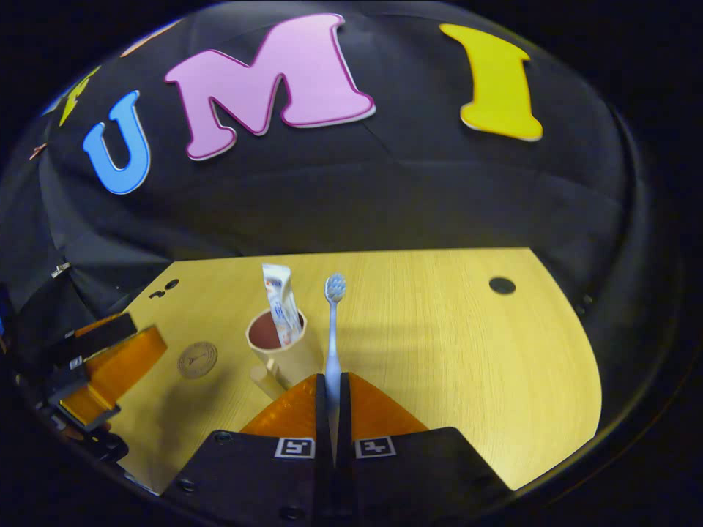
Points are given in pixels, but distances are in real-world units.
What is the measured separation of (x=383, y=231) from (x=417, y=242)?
0.080 meters

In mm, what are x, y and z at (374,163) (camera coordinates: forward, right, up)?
(364, 42, 191)

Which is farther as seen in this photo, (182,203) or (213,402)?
(182,203)

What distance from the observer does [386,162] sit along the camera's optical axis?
361mm

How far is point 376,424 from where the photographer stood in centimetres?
7.8

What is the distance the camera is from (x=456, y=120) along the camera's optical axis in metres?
0.283

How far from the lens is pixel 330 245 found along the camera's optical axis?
529mm

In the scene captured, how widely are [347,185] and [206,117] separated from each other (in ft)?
1.003

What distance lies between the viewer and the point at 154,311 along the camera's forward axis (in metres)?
0.450

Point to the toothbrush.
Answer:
(333, 329)

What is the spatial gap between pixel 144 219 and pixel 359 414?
74.8cm

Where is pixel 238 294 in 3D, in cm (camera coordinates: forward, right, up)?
(47.0, -24.7, -7.7)

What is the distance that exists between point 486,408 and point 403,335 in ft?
0.575

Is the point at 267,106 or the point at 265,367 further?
the point at 267,106

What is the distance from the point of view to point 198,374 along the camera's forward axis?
0.287 m

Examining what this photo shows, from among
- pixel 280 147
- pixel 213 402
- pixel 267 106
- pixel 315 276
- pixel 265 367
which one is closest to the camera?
pixel 265 367

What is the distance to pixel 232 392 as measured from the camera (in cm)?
26.1

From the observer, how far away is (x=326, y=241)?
519 millimetres
